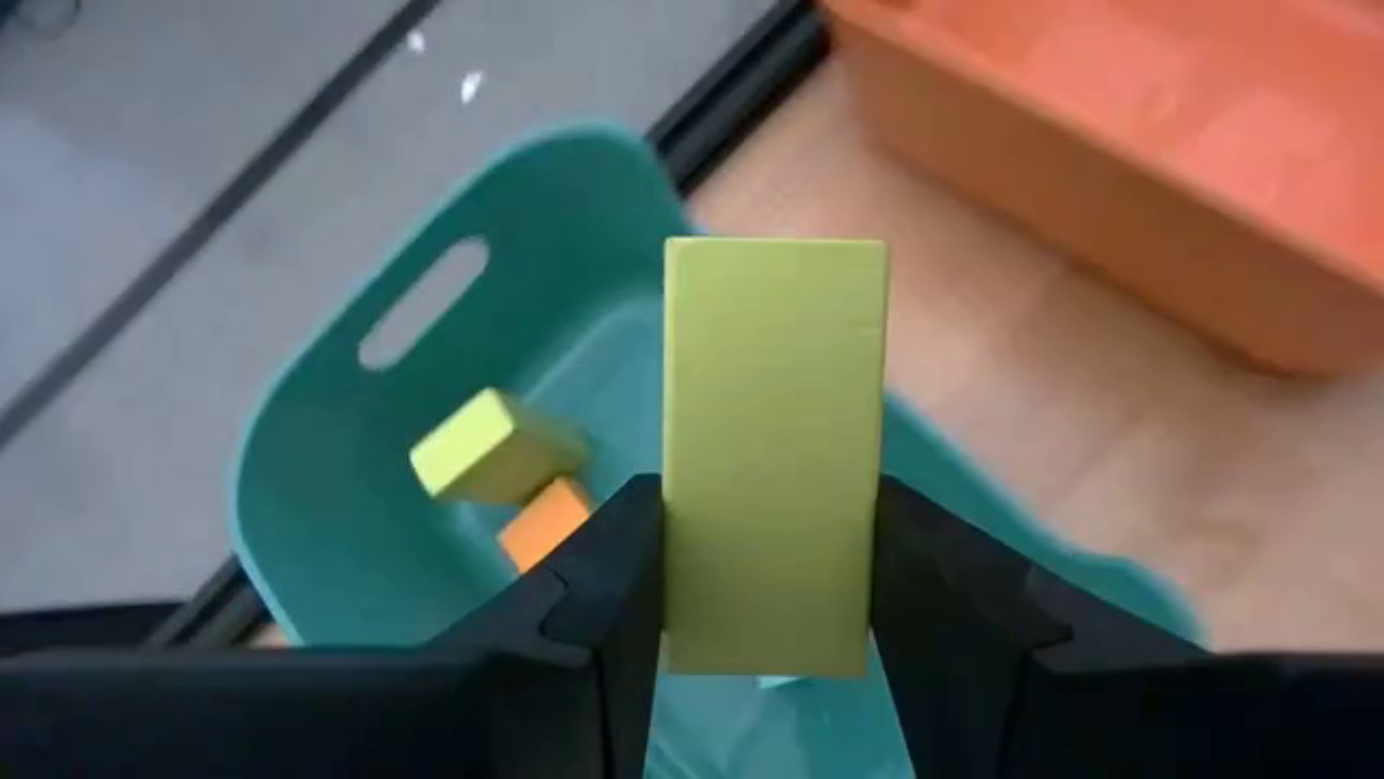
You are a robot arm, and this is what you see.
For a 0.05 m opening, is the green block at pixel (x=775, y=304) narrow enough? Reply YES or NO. YES.
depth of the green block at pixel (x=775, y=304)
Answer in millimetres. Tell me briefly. In this image, the depth of the green block at pixel (x=775, y=304) is roughly 95 mm.
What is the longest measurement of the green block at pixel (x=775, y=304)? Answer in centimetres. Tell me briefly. Measured along its longest side, the green block at pixel (x=775, y=304) is about 6.1 cm.
